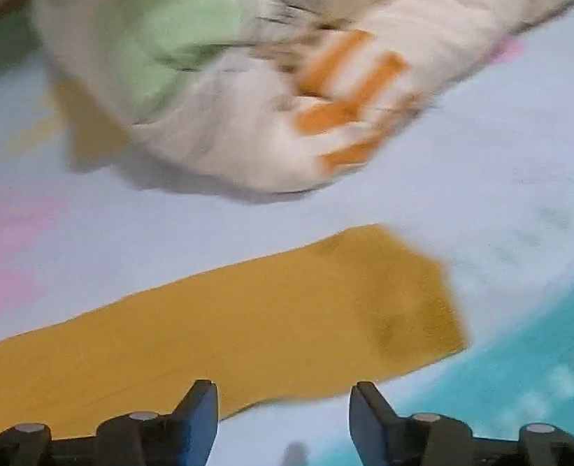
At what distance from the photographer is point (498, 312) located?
0.228 metres

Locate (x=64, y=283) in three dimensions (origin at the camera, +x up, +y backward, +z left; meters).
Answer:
(-0.031, -0.316, 0.144)

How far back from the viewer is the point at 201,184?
0.343 m

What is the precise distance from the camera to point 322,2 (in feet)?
0.970

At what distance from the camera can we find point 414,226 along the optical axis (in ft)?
0.905

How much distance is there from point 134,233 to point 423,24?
0.752ft

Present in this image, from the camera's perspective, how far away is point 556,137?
0.961 feet

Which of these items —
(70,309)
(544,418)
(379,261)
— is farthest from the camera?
(70,309)

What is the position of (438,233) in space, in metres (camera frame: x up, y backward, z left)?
(0.000, -0.268, -0.080)

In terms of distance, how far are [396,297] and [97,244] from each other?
0.201 m

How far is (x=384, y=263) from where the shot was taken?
256mm

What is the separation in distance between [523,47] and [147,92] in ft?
0.896

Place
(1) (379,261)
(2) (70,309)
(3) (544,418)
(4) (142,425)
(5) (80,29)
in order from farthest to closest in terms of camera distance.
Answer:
(5) (80,29), (2) (70,309), (1) (379,261), (3) (544,418), (4) (142,425)

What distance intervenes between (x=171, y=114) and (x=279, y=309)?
13.1cm

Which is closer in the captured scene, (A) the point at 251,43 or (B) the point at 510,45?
(A) the point at 251,43

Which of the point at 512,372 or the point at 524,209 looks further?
the point at 524,209

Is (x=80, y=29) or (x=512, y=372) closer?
(x=512, y=372)

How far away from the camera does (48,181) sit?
1.340 ft

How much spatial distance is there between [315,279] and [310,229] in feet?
0.133

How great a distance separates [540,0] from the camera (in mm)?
337

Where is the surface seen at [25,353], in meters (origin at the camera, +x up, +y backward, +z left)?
(-0.070, -0.280, 0.158)

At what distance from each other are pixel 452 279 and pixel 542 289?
46 mm

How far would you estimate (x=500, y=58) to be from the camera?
34.7cm
